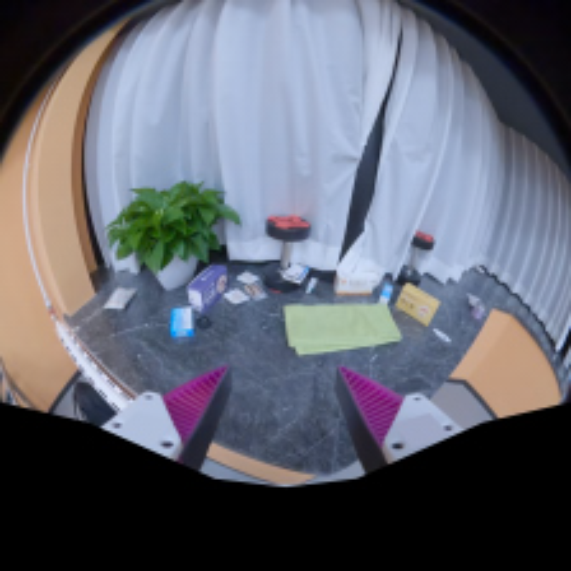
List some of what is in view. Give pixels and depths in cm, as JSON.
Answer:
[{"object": "light green towel", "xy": [340, 327], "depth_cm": 70.3}, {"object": "blue bottle", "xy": [182, 322], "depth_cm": 63.9}, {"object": "yellow card", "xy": [419, 307], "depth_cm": 77.1}, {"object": "green potted plant", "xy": [174, 225], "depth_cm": 59.2}, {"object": "dark grey table", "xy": [268, 383], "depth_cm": 53.3}]

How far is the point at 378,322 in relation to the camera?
0.729 m

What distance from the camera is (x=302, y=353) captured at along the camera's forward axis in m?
0.622

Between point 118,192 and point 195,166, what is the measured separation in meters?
0.337

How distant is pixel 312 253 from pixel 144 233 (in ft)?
2.079

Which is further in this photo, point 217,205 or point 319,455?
point 217,205

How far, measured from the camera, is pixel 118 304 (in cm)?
66.6

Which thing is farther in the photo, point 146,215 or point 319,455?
point 146,215

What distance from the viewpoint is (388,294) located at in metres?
0.856

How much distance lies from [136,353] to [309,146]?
32.48 inches

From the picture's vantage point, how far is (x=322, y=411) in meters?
0.474

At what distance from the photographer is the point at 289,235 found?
2.425 feet

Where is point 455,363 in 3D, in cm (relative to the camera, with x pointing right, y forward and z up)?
(61.8, 59.6, -28.7)

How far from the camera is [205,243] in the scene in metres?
0.716

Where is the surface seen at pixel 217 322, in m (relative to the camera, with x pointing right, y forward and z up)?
(-0.221, 0.697, -0.123)

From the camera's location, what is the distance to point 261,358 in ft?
1.971

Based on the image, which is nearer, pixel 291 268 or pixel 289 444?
pixel 289 444

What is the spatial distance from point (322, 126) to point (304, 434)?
82.8cm
